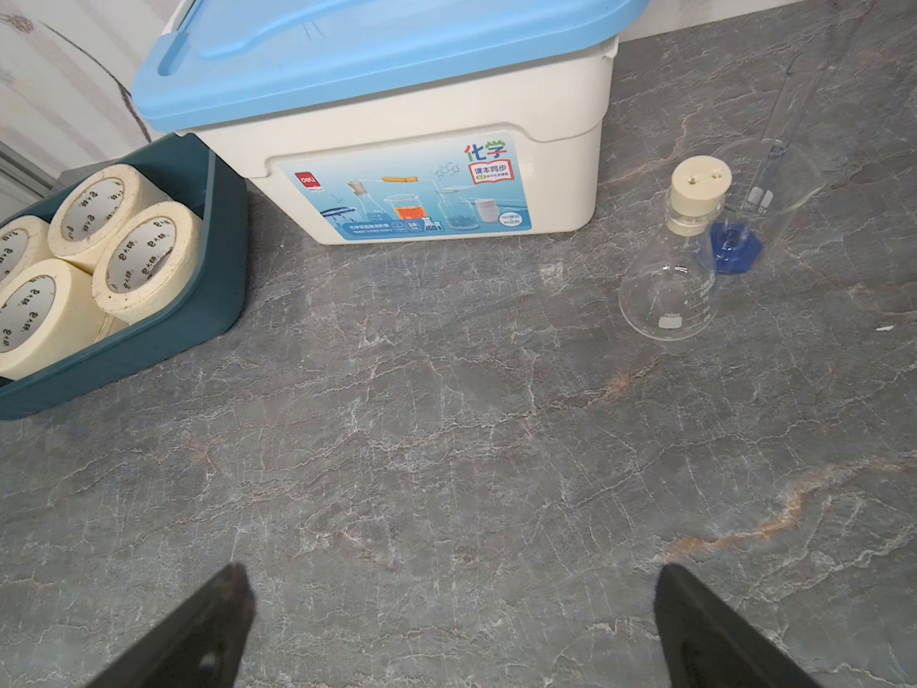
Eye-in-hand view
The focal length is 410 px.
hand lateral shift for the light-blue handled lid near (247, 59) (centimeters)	12.8 to the left
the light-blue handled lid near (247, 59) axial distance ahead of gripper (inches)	9.5
